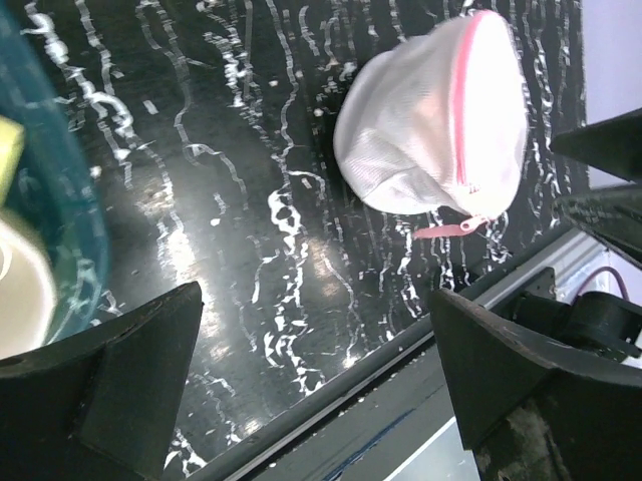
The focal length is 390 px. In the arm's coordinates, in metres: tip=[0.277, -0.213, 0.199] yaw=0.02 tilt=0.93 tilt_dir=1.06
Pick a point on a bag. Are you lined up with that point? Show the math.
Bag: at (431, 130)
Going straight down, the gripper lands at: (183, 246)
Gap right in the image ≈ 0.138 m
Gap up in the image ≈ 0.086 m
Image right, in the arm's axes = (cos(yaw), sin(yaw)) = (cos(0.02), sin(0.02)) = (1.000, 0.020)
Image up, in the arm's axes = (-sin(yaw), cos(yaw)) = (-0.020, 1.000)
Move = gap right · image right + gap up · image up = 0.138 · (1.000, 0.020) + 0.086 · (-0.020, 1.000) = (0.136, 0.089) m
New position = tip + move = (0.277, -0.213) + (0.136, 0.089) = (0.413, -0.124) m
Length of the move = √(0.136² + 0.089²) = 0.163 m
Lined up (within 0.02 m)? 0.163 ≥ 0.02, so no
